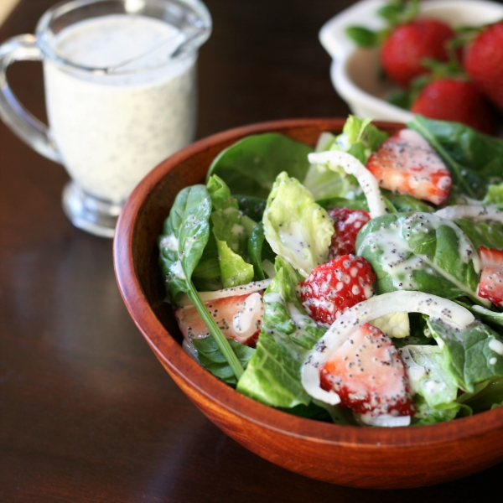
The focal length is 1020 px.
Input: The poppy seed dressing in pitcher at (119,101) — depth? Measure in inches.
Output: 18.5 in
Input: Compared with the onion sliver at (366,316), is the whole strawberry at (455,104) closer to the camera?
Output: no
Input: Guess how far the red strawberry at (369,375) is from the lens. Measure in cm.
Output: 33.5 cm
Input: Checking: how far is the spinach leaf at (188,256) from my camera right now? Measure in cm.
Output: 37.0 cm
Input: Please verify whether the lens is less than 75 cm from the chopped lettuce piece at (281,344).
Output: yes
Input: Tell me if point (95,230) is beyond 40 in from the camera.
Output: no
